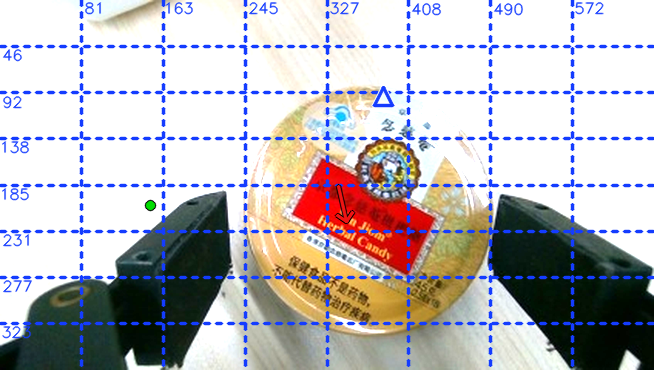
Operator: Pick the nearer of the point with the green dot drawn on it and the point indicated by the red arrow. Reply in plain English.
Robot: The point indicated by the red arrow is nearer.
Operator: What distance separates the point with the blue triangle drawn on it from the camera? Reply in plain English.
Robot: About 99 mm.
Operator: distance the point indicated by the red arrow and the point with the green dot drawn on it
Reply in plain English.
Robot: It's about 70 mm.
